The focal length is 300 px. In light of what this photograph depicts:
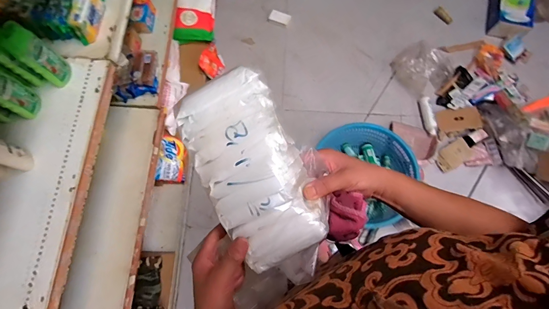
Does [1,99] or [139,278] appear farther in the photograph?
[139,278]

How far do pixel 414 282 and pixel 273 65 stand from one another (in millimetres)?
1396

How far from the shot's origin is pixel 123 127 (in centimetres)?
102.5

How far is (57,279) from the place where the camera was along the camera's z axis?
615 millimetres

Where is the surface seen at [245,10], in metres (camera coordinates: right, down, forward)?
(-0.150, -0.747, 1.568)

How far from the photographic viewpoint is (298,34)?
1.567 m

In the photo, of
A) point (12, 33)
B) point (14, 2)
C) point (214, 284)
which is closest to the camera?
point (214, 284)

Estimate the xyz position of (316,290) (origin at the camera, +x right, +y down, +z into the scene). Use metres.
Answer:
(0.042, 0.137, 0.304)

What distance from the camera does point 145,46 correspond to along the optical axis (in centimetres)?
107.2

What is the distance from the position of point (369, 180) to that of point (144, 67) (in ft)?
2.914

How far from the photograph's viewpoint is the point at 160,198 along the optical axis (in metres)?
1.230

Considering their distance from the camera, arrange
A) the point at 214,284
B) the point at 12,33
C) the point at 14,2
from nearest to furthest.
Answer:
1. the point at 214,284
2. the point at 12,33
3. the point at 14,2

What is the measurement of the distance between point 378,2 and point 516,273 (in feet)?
5.533

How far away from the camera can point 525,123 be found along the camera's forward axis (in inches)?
51.44

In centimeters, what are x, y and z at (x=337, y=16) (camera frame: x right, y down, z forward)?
(33.1, -72.6, 158.9)

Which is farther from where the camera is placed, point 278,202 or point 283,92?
point 283,92

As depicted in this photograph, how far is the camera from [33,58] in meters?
0.638

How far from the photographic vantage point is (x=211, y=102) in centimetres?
37.1

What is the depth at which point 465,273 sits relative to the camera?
0.832ft

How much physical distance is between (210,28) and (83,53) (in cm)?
77.5

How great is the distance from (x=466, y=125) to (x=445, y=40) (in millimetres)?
506

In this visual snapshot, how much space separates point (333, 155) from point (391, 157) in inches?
41.09

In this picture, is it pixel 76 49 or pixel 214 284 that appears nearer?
pixel 214 284
